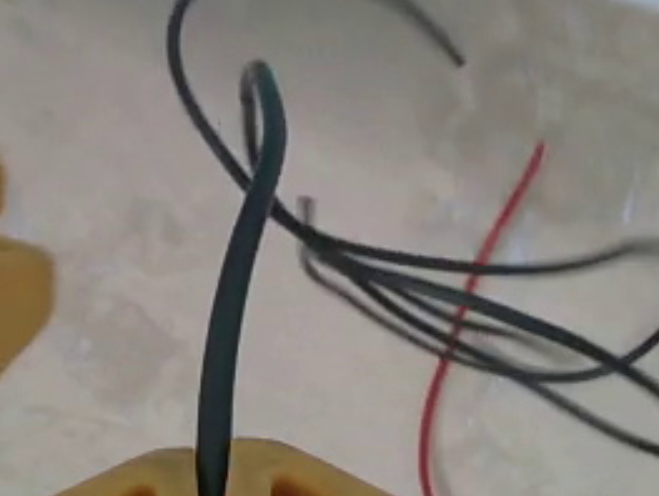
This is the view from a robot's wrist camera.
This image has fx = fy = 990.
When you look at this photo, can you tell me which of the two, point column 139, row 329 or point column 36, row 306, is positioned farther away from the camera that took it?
point column 139, row 329
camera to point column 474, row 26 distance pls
38.7cm
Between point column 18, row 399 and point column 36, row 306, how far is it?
24.7cm
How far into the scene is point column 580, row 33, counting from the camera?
37.3cm
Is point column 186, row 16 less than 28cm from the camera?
no
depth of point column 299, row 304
38.9cm
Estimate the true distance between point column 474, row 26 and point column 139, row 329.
18.3cm
